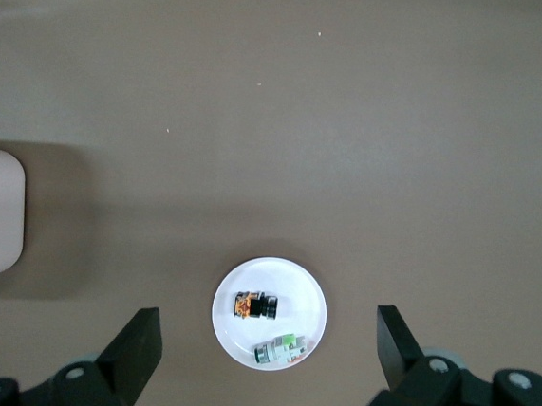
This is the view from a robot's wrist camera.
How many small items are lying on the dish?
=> There are two small items on the dish.
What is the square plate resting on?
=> The plate is round; it's on a grayish-brown surface.
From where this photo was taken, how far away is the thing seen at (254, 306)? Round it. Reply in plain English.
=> The camera is separated from the thing seen at (254, 306) by 58 cm.
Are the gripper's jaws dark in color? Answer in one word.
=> Yes
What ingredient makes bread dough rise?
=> Yeast, usually.
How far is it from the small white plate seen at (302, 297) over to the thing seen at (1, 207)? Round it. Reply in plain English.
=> The 3D distance between the small white plate seen at (302, 297) and the thing seen at (1, 207) comes to 47 cm.
